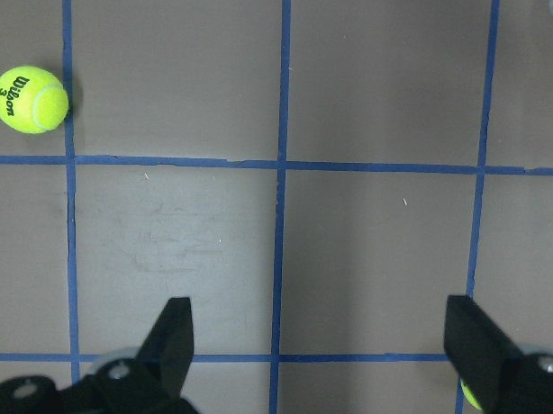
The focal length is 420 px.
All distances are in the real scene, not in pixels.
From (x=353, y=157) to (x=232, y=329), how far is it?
0.819 feet

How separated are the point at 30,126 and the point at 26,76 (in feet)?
0.157

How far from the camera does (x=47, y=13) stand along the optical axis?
0.454 metres

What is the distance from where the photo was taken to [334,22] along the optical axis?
468mm

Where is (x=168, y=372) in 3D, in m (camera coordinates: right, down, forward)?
(-0.030, 0.046, 0.118)

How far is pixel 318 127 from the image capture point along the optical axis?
48.1 cm

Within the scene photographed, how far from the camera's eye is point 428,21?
0.472m

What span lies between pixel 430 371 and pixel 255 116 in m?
0.380

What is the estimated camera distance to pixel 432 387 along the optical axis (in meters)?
0.527

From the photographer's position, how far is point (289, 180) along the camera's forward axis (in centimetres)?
48.8

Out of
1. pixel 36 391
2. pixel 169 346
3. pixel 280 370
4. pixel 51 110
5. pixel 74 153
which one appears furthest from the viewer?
pixel 280 370

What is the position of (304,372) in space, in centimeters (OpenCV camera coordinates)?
(3.5, 20.3, 51.8)

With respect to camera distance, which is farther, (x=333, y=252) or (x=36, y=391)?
(x=333, y=252)

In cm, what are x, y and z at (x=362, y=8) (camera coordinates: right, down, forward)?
(9.6, -22.3, 46.7)

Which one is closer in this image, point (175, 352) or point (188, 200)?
point (175, 352)

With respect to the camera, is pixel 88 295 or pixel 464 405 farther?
pixel 464 405

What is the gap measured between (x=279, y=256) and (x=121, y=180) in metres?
0.201

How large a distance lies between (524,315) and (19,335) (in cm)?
61.2

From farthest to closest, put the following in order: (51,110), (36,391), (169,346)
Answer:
(51,110) > (169,346) > (36,391)

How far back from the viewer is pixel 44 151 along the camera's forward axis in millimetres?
473

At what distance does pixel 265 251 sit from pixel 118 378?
40.1cm

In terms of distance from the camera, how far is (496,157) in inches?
19.44

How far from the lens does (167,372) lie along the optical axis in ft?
0.384
